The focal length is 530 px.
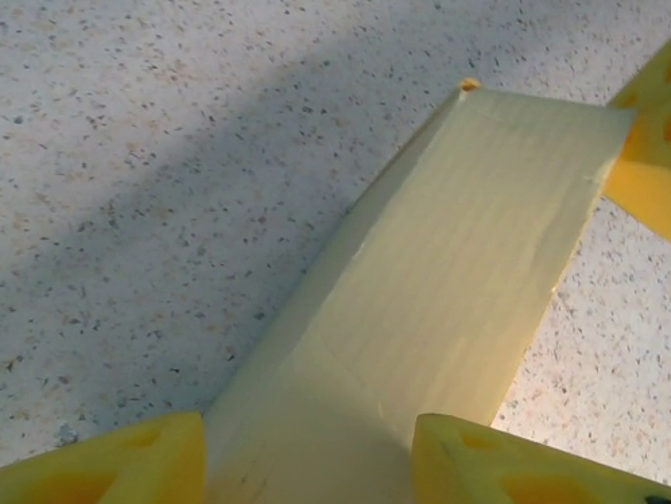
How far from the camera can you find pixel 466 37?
283mm

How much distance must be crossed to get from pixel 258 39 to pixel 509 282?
18.3 centimetres

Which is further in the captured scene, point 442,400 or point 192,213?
point 192,213

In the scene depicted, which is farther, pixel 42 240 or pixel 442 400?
pixel 42 240

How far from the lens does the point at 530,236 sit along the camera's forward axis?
4.67 inches

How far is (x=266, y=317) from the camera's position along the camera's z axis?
212 millimetres

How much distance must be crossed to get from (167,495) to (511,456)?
48 millimetres

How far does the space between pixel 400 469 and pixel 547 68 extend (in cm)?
26.4

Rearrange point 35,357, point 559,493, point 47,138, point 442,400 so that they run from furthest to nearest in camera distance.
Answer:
point 47,138 → point 35,357 → point 442,400 → point 559,493

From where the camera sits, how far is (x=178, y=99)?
8.82 inches

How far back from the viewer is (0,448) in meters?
0.17

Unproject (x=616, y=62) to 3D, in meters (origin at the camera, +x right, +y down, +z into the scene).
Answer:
(0.163, -0.110, 0.313)

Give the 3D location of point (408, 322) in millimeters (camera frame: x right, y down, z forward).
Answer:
(15, 15, 111)

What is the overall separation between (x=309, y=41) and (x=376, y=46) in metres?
0.04

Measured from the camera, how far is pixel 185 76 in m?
0.23

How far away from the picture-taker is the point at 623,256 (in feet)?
0.90

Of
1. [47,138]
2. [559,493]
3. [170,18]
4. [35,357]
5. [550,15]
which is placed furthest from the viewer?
[550,15]

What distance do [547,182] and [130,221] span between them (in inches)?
6.05

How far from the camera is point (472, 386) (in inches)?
4.20

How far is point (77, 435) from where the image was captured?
0.18m

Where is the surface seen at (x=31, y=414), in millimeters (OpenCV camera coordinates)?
(-107, 57, 177)

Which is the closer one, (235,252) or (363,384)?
(363,384)

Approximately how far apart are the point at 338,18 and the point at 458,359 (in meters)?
0.21
